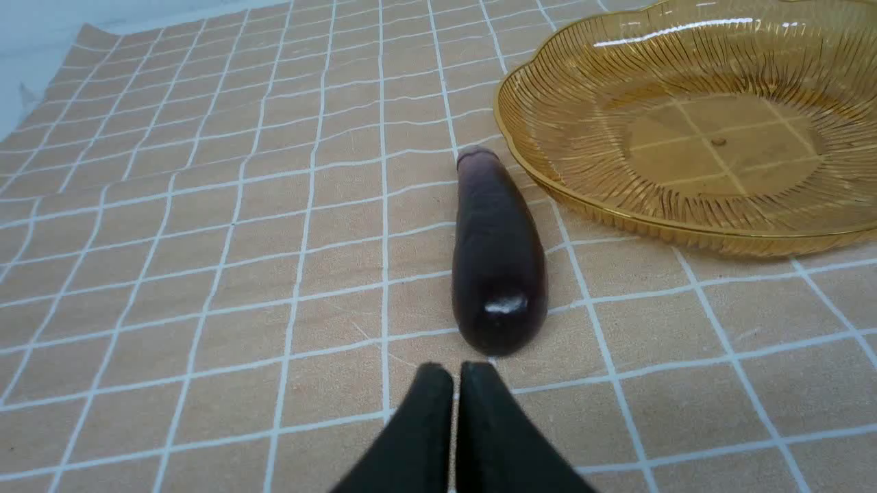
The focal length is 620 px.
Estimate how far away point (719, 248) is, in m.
0.270
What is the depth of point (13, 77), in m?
0.639
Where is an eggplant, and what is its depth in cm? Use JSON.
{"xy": [497, 274], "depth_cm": 25.7}
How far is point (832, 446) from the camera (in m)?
0.218
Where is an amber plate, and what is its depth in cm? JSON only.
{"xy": [686, 115], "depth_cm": 38.0}
